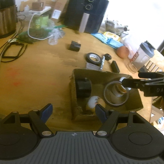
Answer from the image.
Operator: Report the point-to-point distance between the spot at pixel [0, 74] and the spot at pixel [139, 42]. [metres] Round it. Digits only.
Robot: 0.78
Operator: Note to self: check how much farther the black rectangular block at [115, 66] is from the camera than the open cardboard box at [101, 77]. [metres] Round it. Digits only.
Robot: 0.10
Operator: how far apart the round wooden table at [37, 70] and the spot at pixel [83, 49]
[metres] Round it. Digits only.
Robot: 0.26
